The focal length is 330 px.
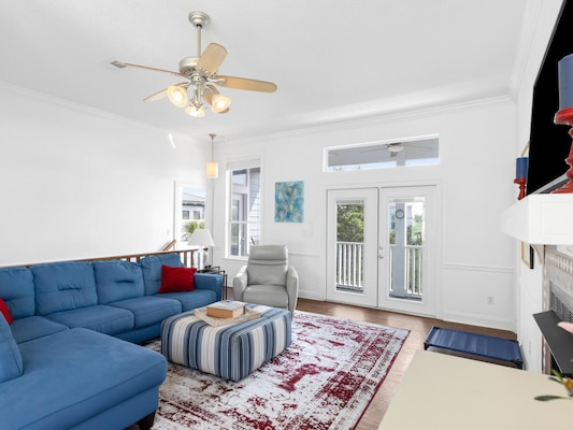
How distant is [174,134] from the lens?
19.1ft

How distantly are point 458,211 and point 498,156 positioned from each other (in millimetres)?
804

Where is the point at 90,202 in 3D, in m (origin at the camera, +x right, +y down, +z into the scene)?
(-2.70, -0.17, 4.57)

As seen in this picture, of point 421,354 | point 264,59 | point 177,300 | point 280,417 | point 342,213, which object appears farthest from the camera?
point 342,213

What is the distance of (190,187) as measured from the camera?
6148mm

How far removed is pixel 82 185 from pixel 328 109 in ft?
11.5

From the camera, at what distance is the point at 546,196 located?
857 millimetres

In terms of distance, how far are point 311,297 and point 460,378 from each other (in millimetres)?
4459

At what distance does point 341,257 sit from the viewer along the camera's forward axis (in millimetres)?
5362

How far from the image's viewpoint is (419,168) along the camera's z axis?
4.67 m

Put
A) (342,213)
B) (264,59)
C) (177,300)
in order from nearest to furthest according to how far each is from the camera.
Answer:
(264,59) → (177,300) → (342,213)

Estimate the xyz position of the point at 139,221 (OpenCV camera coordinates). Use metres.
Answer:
(-2.30, 0.11, 5.19)

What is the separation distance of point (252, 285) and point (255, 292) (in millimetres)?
445

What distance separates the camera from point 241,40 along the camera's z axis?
281 cm

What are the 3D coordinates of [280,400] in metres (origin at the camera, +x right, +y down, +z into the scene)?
(-0.05, 1.35, 2.43)

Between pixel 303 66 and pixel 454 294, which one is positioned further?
pixel 454 294

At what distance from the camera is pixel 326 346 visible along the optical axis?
345cm

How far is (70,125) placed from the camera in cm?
437

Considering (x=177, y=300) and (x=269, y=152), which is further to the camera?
(x=269, y=152)

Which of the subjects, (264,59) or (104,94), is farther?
(104,94)

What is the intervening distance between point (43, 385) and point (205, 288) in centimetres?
251

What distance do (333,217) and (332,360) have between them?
264cm

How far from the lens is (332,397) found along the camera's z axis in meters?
2.50
